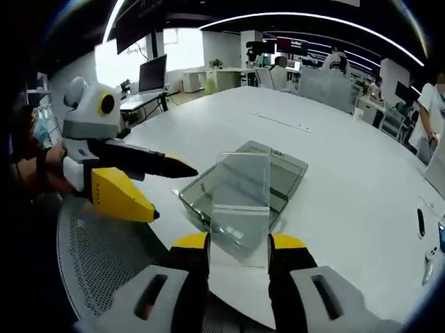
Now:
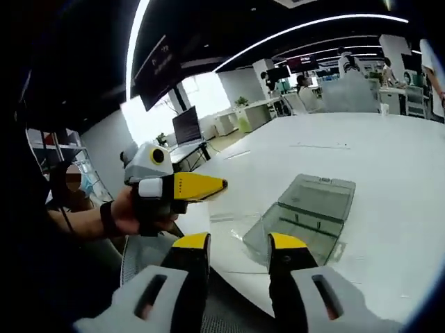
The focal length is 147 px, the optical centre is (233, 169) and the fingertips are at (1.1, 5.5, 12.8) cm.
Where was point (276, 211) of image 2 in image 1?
[220, 172]
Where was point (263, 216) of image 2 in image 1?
[205, 174]
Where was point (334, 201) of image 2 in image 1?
[281, 176]
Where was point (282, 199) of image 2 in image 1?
[228, 161]
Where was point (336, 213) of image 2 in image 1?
[281, 188]
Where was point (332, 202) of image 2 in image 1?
[279, 177]
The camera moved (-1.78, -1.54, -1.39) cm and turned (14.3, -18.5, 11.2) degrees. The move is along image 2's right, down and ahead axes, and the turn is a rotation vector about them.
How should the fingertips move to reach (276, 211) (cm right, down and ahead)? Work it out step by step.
In image 1: (220, 172)
Lens distortion: small
Without the rotation = (220, 172) rotated by (-14.3, 18.5, -11.2) degrees = (273, 208)
Parallax in x = 273 - 276 = -3 px, too small to triangulate
Depth by eye: about 31.2 cm
Right of the camera: about 9.5 cm
Down from the camera: about 9.4 cm
From the fingertips = (right, down, depth) - fingertips = (9.5, 9.4, 31.2) - (1.1, 5.5, 12.8) = (8.4, 3.9, 18.4) cm
Between the fingers? no
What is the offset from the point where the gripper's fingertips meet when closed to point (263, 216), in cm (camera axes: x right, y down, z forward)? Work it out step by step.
In image 1: (205, 174)
Lens distortion: small
Without the rotation = (205, 174) rotated by (-14.3, 18.5, -11.2) degrees = (258, 213)
Parallax in x = 258 - 263 = -5 px, too small to triangulate
Depth by eye: about 29.7 cm
Right of the camera: about 6.4 cm
Down from the camera: about 10.0 cm
From the fingertips = (right, down, depth) - fingertips = (6.4, 10.0, 29.7) - (1.1, 5.5, 12.8) = (5.3, 4.5, 16.9) cm
Between the fingers? no
